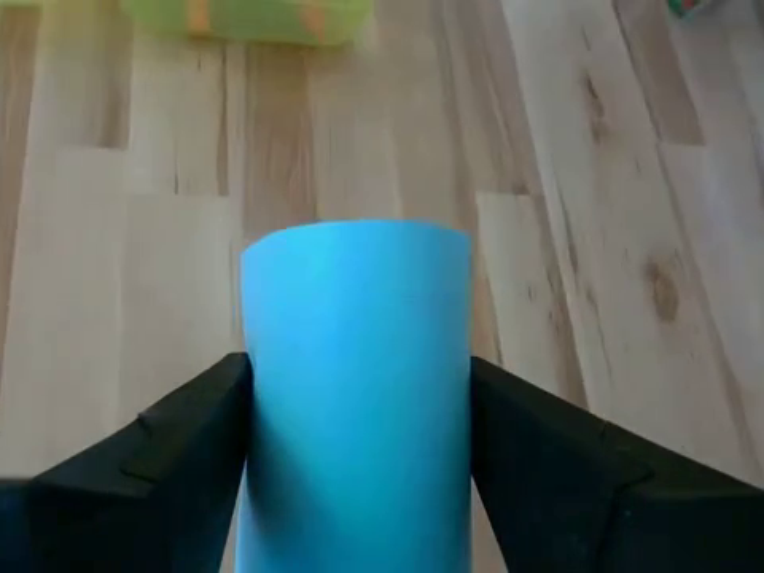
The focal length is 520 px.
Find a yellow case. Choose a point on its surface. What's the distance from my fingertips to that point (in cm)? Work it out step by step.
Where the fingertips would meet: pixel (363, 380), depth ≈ 11.0 cm
Yellow case: pixel (306, 26), depth ≈ 27.3 cm
Forward = object depth − fingertip depth = 27.3 − 11.0 = 16.3 cm
Right of the fingertips ≈ -1.5 cm
Down from the fingertips ≈ -16.0 cm
Total distance = √(forward² + right² + down²) = √(16.3² + (-1.5)² + (-16.0)²) = 22.9 cm
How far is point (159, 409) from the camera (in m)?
0.077
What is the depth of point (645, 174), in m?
0.312
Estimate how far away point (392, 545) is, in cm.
8.2
